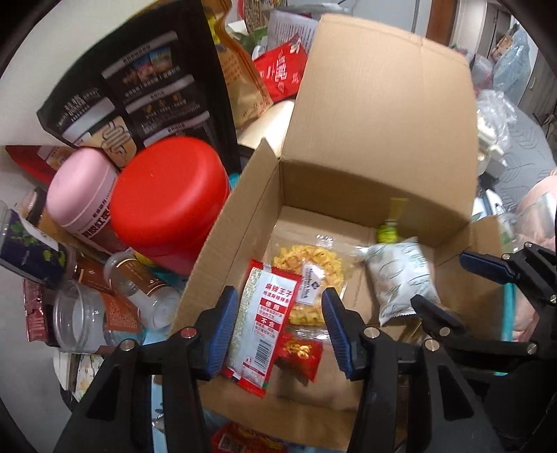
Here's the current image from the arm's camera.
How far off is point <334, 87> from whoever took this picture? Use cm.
Approximately 18.5 centimeters.
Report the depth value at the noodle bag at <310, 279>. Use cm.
Approximately 20.6 centimeters.
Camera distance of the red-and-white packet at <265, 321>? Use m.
Approximately 0.188 meters.
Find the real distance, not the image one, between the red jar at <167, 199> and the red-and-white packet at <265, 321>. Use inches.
Approximately 5.3 inches.
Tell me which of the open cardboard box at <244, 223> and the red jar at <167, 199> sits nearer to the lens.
The red jar.
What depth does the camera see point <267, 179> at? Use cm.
Approximately 19.6 centimeters.
